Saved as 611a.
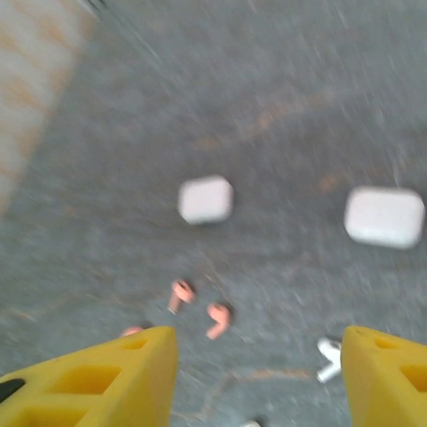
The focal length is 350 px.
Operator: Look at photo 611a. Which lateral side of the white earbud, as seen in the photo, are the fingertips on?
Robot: left
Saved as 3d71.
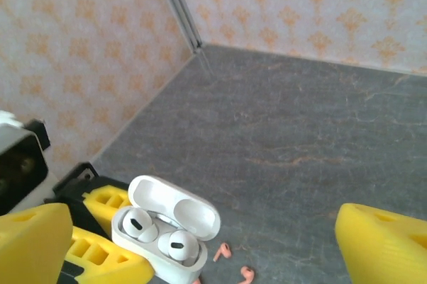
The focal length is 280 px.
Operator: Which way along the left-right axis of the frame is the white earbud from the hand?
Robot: left
